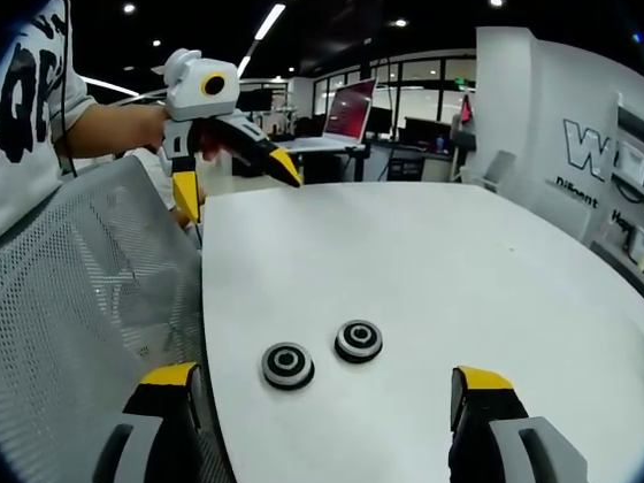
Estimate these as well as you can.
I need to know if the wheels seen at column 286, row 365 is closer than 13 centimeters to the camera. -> No
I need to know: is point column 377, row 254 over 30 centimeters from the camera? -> Yes
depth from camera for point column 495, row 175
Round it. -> 177 centimeters
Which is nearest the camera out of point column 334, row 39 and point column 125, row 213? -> Point column 125, row 213
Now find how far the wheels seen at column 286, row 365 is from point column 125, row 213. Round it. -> 23 centimeters
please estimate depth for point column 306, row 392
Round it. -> 17 centimeters
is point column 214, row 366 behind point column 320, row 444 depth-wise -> Yes
